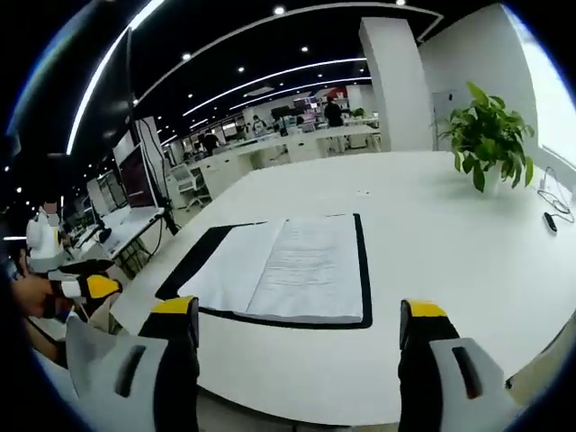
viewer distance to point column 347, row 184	683 mm.
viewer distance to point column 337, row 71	4759 mm.
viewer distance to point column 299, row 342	231 mm.
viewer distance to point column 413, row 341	86 mm.
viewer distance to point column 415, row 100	1891 mm.
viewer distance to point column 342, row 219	471 mm.
